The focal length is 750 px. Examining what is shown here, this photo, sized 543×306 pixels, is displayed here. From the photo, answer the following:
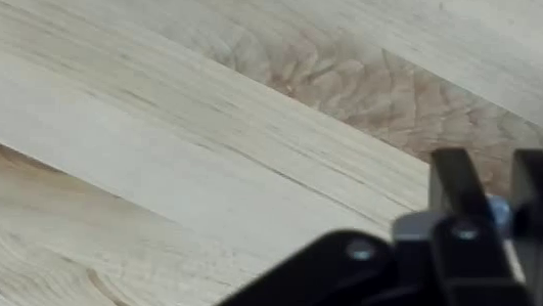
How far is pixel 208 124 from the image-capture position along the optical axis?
379 millimetres

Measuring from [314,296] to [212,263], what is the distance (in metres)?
0.295

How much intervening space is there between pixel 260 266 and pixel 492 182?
0.128 meters

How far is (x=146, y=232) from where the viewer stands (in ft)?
1.302

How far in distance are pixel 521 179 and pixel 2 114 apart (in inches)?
11.67

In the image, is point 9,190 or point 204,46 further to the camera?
point 9,190

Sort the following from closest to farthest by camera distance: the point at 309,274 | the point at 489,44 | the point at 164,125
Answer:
the point at 309,274 < the point at 489,44 < the point at 164,125

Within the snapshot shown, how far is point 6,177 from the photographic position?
39.5 cm

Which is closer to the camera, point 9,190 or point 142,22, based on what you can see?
point 142,22

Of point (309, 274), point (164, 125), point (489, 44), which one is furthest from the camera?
point (164, 125)

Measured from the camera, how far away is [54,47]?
0.375m

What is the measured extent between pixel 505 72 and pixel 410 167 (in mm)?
67

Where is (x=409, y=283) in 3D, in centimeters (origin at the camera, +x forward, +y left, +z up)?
(12.0, -2.2, -2.1)

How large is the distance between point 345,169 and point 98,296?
0.146 m

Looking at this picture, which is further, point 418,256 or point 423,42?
point 423,42

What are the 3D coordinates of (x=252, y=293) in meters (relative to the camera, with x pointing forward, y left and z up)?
(0.110, 0.003, -0.020)

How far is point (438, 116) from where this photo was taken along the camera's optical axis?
14.46 inches

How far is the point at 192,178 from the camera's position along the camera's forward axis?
0.387 meters

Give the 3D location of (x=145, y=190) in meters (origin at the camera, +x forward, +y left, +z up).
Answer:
(0.391, 0.062, -0.019)

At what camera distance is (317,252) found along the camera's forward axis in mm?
120

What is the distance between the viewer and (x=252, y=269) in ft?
1.305

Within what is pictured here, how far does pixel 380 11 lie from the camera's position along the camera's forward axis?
35.6 cm
